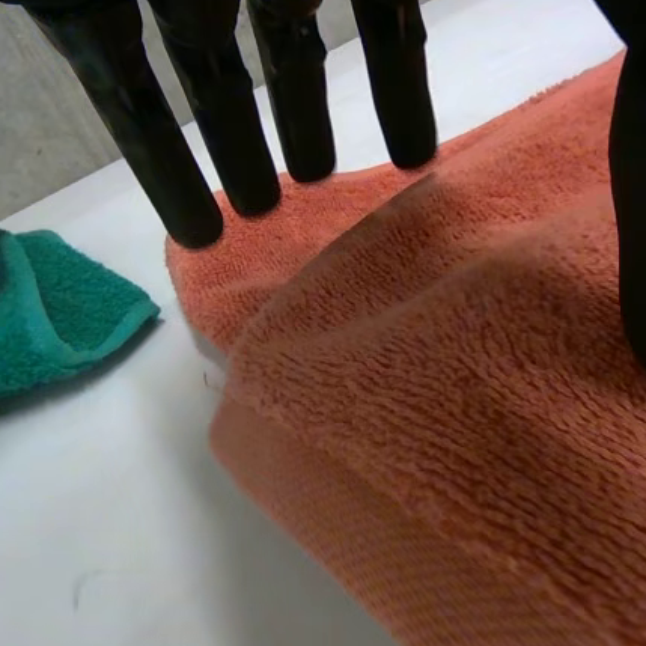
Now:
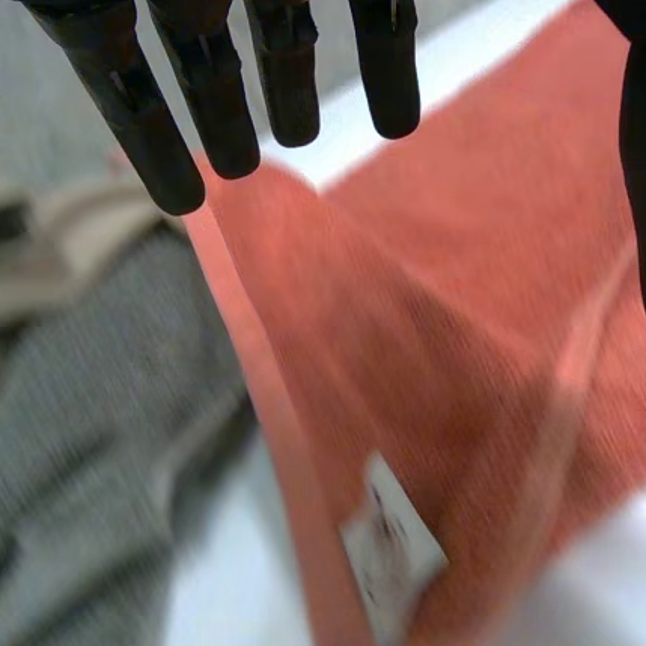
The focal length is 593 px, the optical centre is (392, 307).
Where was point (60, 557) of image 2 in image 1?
out of view
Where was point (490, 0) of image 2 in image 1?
[348, 42]
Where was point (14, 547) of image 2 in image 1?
out of view
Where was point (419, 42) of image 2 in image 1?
hidden
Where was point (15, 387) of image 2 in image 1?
out of view
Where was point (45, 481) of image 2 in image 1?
out of view
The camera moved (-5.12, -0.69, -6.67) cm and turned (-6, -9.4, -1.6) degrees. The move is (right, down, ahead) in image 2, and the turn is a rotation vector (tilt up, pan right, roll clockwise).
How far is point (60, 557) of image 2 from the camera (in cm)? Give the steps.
In image 1: out of view, so can't triangulate
Estimated depth: about 19.8 cm
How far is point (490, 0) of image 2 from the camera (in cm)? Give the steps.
In image 1: (348, 42)
Lens distortion: small
With the camera's turn undone = (348, 42) rotated by (6, 9.4, 1.6) degrees = (455, -37)
Parallax in y = -37 - 0 = -37 px
Pixels from centre = -37 - 307 = -344 px
Depth = (focal length * move down - pixels from centre * move ahead) / parallax = (593 * (-0.69) - (-344) * (-6.67)) / (-37) = (-409.17 - 2294.48) / (-37) = -2703.65 / (-37) = 73.1 cm
